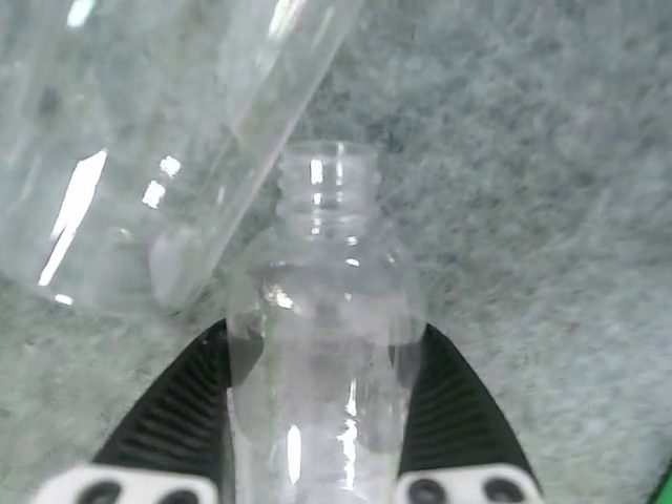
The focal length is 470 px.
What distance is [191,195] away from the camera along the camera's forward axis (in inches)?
4.41

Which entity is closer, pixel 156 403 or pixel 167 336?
pixel 156 403

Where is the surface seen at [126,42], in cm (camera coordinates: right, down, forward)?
(-4.6, -4.4, 9.9)

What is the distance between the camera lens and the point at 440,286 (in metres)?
0.122

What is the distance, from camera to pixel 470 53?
0.100 metres

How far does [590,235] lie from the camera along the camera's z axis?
0.384ft

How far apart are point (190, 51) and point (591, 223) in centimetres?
10.0

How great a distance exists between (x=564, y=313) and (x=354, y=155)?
7.0 centimetres

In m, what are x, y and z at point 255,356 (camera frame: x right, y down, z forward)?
(-0.022, 0.025, 0.114)

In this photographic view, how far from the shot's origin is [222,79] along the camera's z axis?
0.102 metres

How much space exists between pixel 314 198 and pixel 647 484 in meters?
0.145

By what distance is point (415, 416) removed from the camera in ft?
0.310

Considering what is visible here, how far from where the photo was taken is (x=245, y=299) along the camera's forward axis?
0.113 metres

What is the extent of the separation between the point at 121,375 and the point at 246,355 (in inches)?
1.67

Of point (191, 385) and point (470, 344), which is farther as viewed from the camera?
point (470, 344)

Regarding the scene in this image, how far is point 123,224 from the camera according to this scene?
114 millimetres

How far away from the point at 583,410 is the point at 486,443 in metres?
0.071

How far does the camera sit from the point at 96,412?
136mm

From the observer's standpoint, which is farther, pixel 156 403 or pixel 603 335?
pixel 603 335

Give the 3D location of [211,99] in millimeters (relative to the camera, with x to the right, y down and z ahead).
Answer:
(-29, -33, 104)

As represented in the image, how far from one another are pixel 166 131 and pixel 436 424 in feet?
0.277
